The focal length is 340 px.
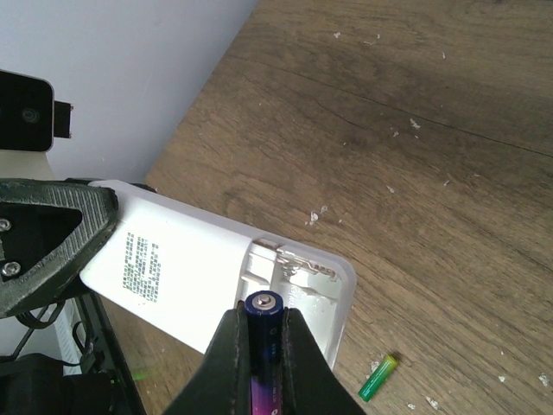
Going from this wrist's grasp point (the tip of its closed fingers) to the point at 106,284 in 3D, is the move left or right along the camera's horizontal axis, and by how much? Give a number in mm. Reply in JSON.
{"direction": "left", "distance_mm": 76}

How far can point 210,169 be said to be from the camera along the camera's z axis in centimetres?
50.3

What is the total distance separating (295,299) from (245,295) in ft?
0.06

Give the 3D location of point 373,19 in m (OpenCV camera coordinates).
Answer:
(0.121, -0.230, 0.409)

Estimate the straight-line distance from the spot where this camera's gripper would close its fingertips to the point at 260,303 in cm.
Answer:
1.2

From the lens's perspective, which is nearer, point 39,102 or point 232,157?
point 39,102

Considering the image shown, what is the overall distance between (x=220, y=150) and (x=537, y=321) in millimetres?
412

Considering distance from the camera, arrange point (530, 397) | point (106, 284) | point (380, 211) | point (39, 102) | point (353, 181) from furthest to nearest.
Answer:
point (353, 181)
point (380, 211)
point (530, 397)
point (39, 102)
point (106, 284)

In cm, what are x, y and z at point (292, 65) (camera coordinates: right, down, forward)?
(2.5, -19.9, 47.0)

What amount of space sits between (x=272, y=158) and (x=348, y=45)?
0.17 metres

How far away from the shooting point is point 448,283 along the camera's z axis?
275 mm

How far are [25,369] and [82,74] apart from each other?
1.390 feet

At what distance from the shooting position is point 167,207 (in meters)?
0.14

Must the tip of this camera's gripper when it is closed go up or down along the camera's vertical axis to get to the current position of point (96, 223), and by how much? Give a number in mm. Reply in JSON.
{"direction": "up", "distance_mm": 28}

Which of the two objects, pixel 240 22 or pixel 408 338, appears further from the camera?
pixel 240 22

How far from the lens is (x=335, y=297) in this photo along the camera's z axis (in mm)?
117

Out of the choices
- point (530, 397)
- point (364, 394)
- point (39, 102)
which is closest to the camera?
point (39, 102)

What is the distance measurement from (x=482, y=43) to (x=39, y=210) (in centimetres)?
38.6

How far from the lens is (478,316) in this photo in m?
0.26

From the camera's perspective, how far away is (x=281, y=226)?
1.286ft

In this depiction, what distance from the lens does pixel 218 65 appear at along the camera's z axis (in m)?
0.58

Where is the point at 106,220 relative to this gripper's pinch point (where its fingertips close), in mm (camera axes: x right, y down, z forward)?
(-70, -29, 41)

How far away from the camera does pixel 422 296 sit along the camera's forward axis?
11.13 inches

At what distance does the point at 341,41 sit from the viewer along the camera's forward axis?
0.43 meters

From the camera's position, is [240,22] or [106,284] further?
[240,22]

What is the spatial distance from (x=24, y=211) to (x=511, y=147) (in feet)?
1.12

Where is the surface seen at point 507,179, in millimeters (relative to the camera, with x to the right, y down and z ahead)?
(190, -23, 273)
